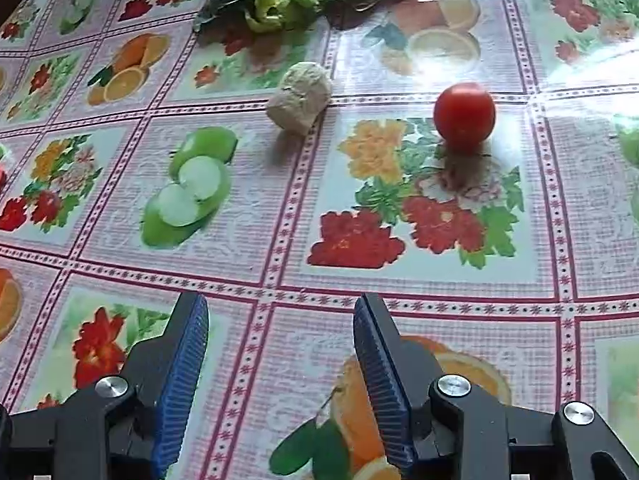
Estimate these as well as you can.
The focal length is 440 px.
Prompt: I'm curious how long the pale chunk is. Measure in cm. Tell me briefly.
Response: The estimated length of the pale chunk is 4.1 centimetres.

Prompt: More than 1 centimetre wide: is that true of the pale chunk? Write 1 for yes and 0 for no.
Response: 1

Prompt: Hey, which is nearer the camera, the pale chunk or the red tomato? Use a full sentence.
Response: Of the red tomato and the pale chunk, the one nearer the lens is the red tomato.

